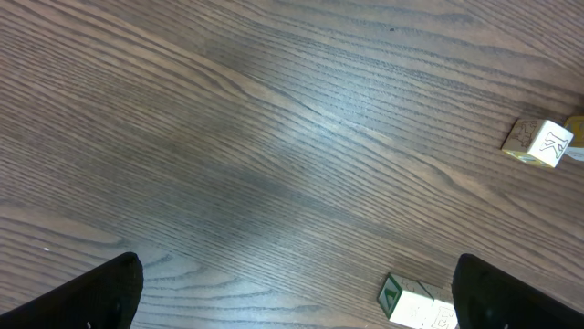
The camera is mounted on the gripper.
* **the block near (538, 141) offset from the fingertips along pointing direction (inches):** 5.9
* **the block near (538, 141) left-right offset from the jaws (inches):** right: 7.8
